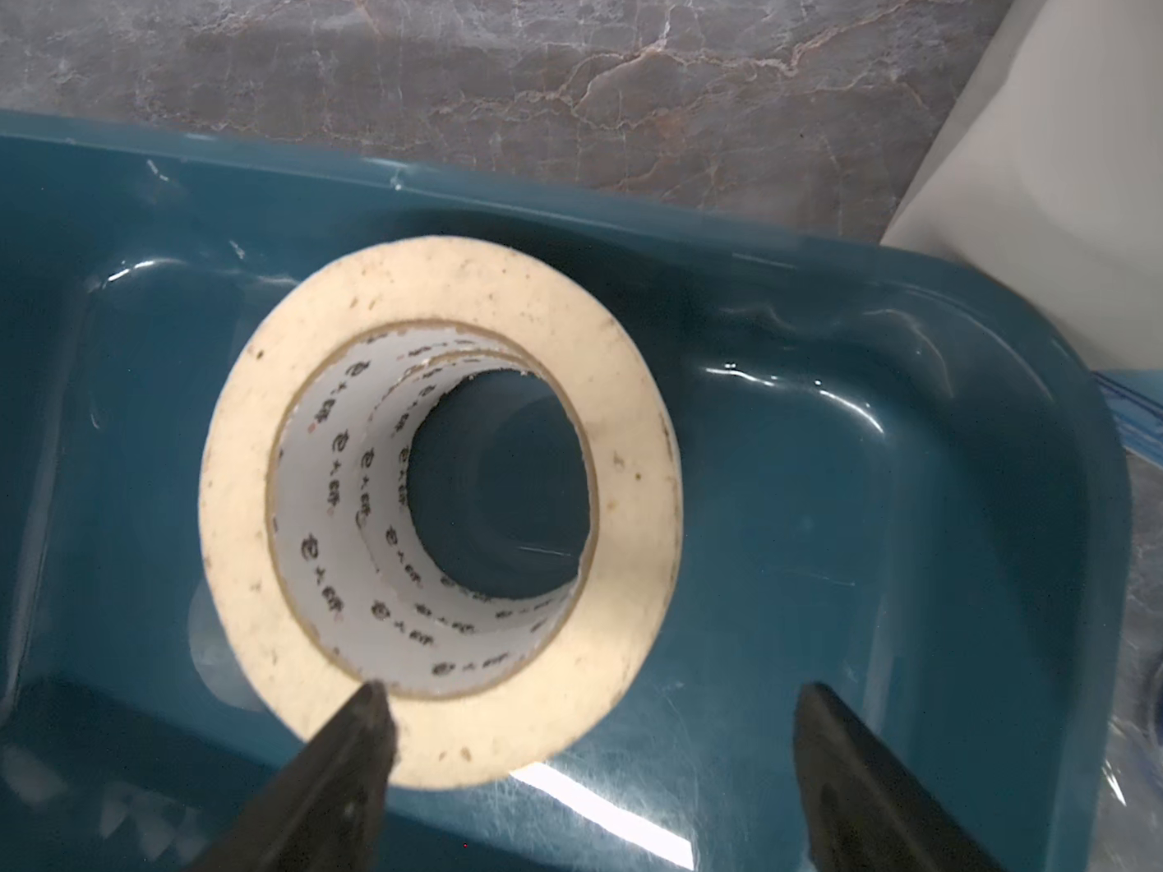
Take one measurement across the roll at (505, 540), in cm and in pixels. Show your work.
Physical span ≈ 11.8 cm
Edge pixels: (218, 400), (662, 618)
Span in pixels = sqrt((662 - 218)^2 + (618 - 400)^2) = 495 px
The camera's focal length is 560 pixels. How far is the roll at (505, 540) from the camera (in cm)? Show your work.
Depth = focal length * physical span / span in pixels = 560 * 11.8 / 495 = 13.3 cm
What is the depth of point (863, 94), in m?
0.198
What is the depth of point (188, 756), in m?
0.221
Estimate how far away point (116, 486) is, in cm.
23.1
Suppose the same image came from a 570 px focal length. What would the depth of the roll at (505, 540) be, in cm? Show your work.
Depth = focal length * physical span / span in pixels = 570 * 11.8 / 495 = 13.6 cm
